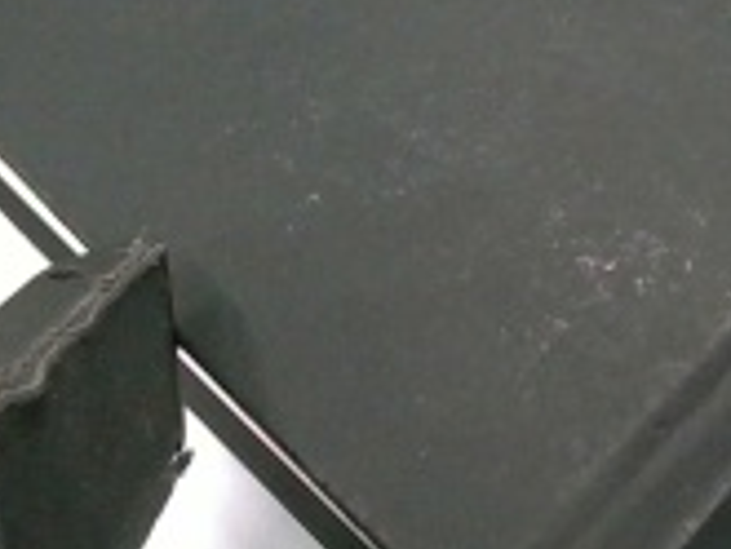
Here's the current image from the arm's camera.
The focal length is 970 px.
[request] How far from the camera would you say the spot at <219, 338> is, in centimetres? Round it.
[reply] About 10 cm from the camera.
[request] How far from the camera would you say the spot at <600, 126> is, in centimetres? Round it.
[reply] About 11 cm from the camera.
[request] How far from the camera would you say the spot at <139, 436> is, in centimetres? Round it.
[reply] About 9 cm from the camera.
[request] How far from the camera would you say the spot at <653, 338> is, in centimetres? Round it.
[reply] About 9 cm from the camera.
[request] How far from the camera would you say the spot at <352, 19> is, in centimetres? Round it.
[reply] About 14 cm from the camera.
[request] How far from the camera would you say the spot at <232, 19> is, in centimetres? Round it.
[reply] About 15 cm from the camera.
